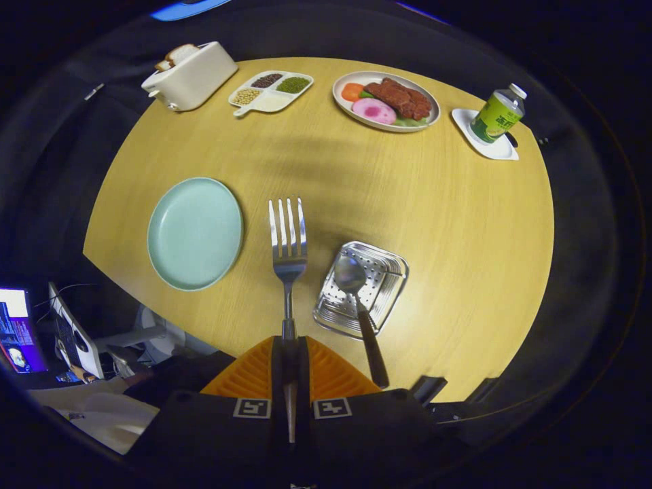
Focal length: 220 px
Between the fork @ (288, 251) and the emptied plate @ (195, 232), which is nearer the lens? the fork
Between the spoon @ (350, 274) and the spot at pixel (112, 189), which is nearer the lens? the spoon @ (350, 274)
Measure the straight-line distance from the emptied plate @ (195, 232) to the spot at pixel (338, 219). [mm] 240 mm
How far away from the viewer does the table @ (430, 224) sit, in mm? 314 mm
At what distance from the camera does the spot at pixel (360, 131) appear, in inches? 13.6 in
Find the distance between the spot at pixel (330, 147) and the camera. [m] 0.341 m
